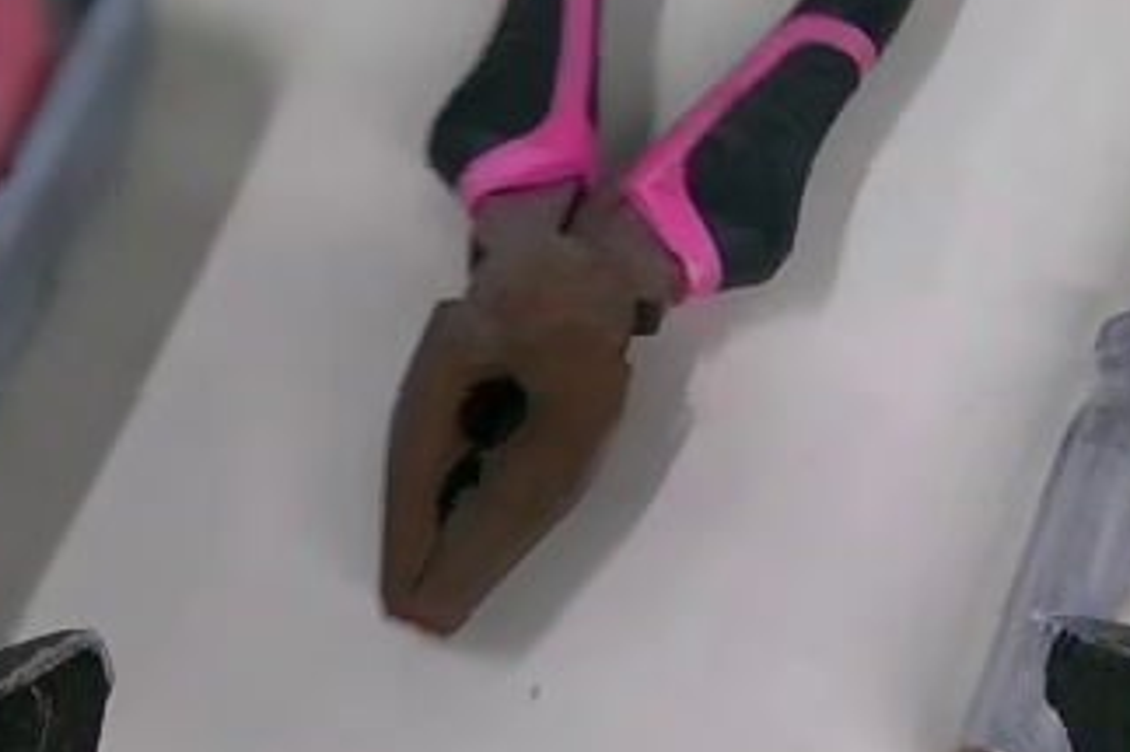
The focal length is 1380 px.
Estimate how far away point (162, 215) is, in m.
0.189
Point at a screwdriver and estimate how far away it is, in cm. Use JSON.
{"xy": [1086, 543], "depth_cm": 16.4}
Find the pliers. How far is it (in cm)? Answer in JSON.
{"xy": [516, 382], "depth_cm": 16.9}
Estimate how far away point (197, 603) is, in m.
0.171
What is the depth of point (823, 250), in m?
0.184
